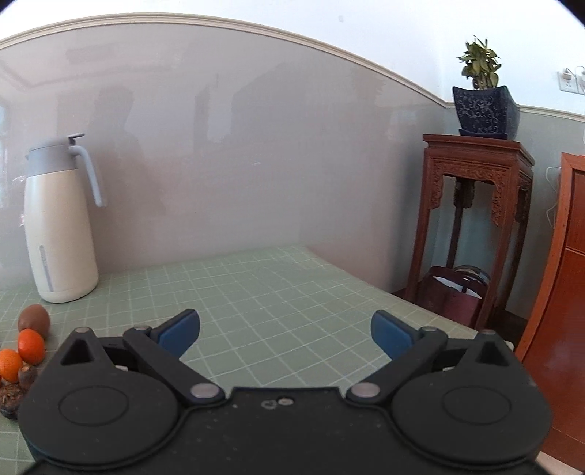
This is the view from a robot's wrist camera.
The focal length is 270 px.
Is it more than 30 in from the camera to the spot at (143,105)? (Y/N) N
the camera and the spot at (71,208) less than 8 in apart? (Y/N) N
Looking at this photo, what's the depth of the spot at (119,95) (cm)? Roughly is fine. about 39 cm
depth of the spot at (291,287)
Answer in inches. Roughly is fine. about 17 in
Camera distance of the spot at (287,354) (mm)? about 278 mm
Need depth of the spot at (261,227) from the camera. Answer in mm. about 621 mm
